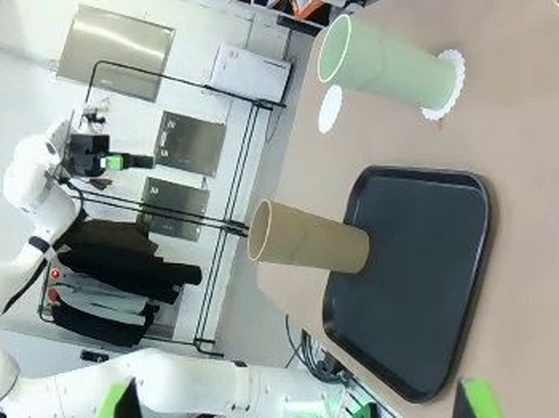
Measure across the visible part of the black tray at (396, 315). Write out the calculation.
True span ≈ 26.3 cm
Opposite edges: (379, 376), (432, 171)
Span in pixels = √((432 − 379)² + (376 − 171)²) = 212 px
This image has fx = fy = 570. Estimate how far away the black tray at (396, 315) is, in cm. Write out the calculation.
Depth = focal length × true span ÷ span in pixels = 570 × 26.3 ÷ 212 = 70.7 cm
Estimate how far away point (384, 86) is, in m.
0.673
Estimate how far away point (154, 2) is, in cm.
435.0
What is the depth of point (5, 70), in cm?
416.1
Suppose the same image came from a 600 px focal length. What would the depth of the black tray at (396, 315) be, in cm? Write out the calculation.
Depth = focal length × true span ÷ span in pixels = 600 × 26.3 ÷ 212 = 74.4 cm
